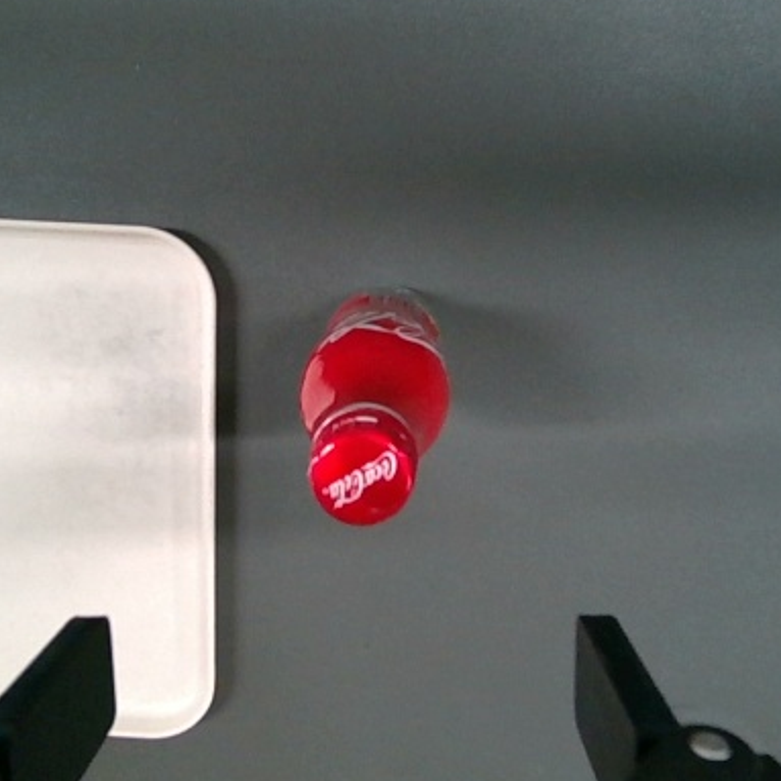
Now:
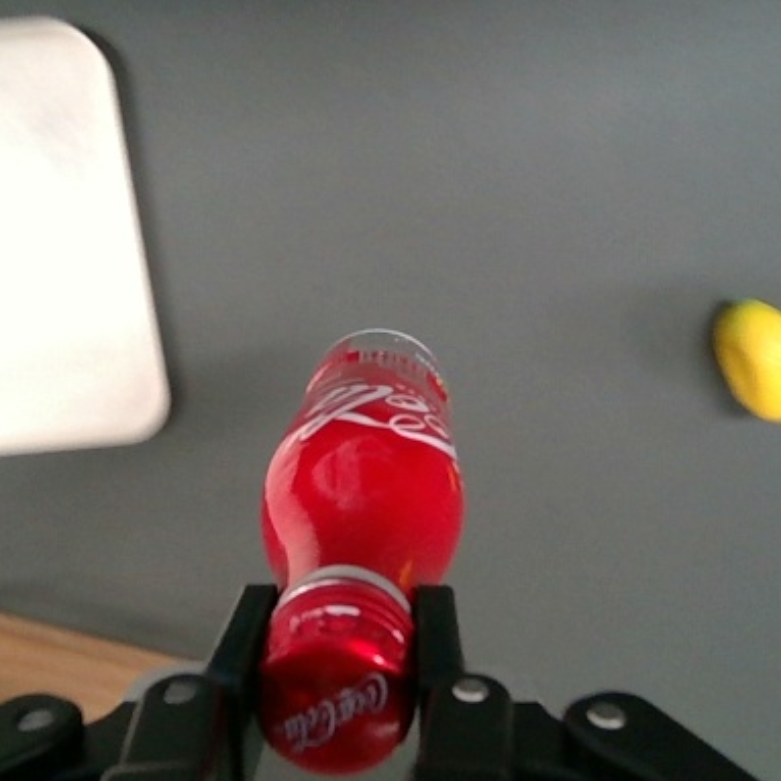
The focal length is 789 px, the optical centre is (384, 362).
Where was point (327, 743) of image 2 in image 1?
moved
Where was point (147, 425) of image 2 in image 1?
[182, 714]
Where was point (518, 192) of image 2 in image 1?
[702, 503]
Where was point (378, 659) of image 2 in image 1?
moved
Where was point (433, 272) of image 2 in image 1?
[576, 582]
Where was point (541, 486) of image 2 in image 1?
out of view
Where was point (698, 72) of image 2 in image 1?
out of view
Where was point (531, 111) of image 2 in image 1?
[735, 409]
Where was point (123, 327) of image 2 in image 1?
[174, 595]
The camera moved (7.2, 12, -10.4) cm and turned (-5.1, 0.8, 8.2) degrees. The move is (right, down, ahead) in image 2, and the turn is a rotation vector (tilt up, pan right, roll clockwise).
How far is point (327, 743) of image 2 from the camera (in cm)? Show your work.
Match in image 1: it moved, so can't triangulate
Depth by eye ≈ 12.3 cm
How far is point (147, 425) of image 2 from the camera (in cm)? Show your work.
Match in image 1: (182, 714)
Lens distortion: small
With the camera's turn undone = (182, 714) rotated by (5.1, -0.8, -8.2) degrees = (223, 659)
Disparity in y = 659 − 425 = 234 px
Pixels from centre = 659 − 362 = 297 px
Depth = (focal length × move down − pixels from centre × move ahead) ÷ disparity = (789 × 12 − 297 × (-10.4)) ÷ 234 = (9468 − (-3088.8)) ÷ 234 = 12556.8 ÷ 234 = 53.7 cm
